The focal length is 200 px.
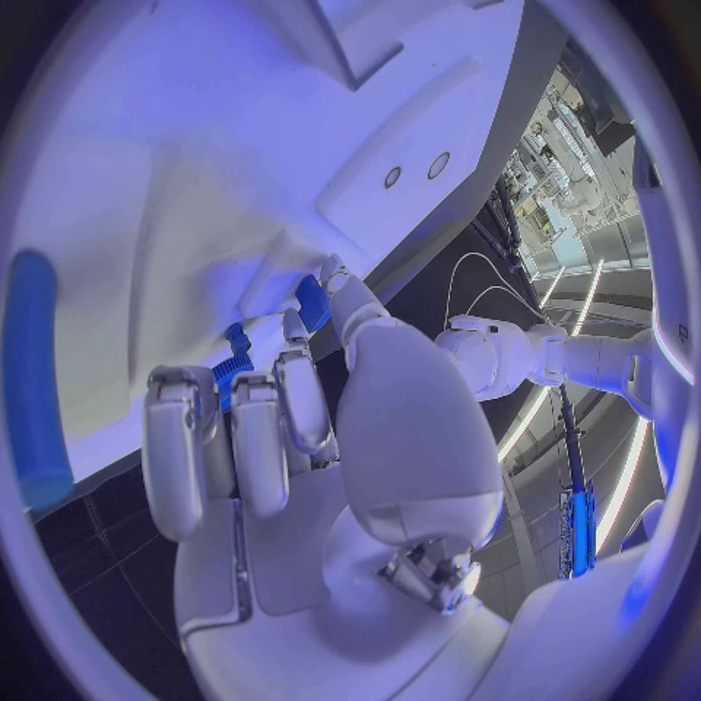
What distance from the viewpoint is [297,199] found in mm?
79

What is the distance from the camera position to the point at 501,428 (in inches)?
41.73

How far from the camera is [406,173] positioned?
0.333 feet

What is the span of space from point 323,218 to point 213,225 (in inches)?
2.39

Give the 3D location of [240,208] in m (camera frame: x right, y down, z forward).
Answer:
(-0.040, -0.044, 0.062)

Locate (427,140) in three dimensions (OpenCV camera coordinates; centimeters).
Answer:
(4.8, -9.7, 8.4)

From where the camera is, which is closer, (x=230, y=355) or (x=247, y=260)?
(x=247, y=260)

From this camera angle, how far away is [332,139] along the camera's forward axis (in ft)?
0.21

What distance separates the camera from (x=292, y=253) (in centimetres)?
10.4

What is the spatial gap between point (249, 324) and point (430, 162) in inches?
6.34

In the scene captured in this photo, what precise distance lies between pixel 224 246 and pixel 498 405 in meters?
1.50

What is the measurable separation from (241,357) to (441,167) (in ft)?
0.62

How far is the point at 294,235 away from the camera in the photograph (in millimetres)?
96

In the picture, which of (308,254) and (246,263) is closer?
(246,263)

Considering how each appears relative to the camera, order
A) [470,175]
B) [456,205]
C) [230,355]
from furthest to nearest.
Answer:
[456,205] > [470,175] > [230,355]

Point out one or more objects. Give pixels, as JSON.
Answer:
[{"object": "long blue peg", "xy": [34, 380]}]

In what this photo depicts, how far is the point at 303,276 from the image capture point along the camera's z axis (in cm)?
12.9

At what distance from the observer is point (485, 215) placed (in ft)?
1.83
